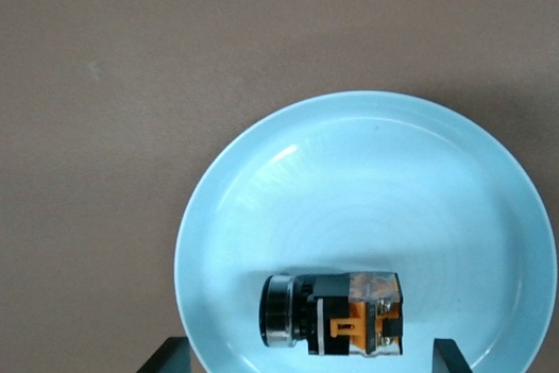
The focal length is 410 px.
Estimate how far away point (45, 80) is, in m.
0.207
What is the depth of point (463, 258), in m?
0.211
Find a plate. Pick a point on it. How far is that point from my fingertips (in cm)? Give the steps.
Where the fingertips would meet: at (311, 361), depth ≈ 16.4 cm
Plate: at (353, 180), depth ≈ 20.6 cm
Ahead = object depth − fingertip depth = 20.6 − 16.4 = 4.2 cm
Right of the fingertips ≈ 1.8 cm
Down from the fingertips ≈ -7.5 cm
Straight-line distance = √(ahead² + right² + down²) = √(4.2² + 1.8² + (-7.5)²) = 8.8 cm
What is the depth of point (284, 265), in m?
0.217
